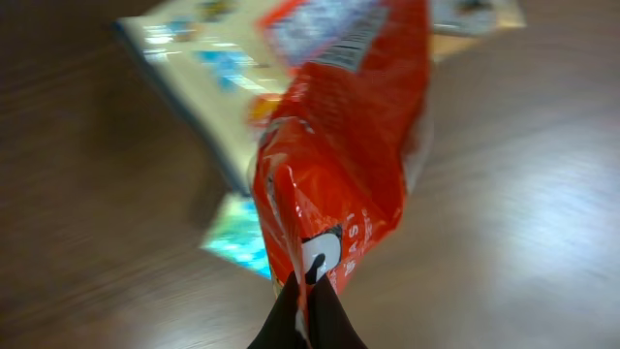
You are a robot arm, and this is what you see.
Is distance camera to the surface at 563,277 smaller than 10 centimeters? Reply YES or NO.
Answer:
NO
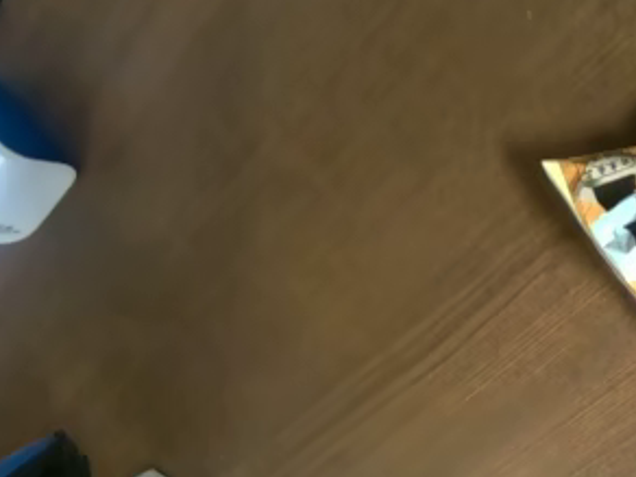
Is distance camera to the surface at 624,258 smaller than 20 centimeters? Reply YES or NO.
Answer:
NO
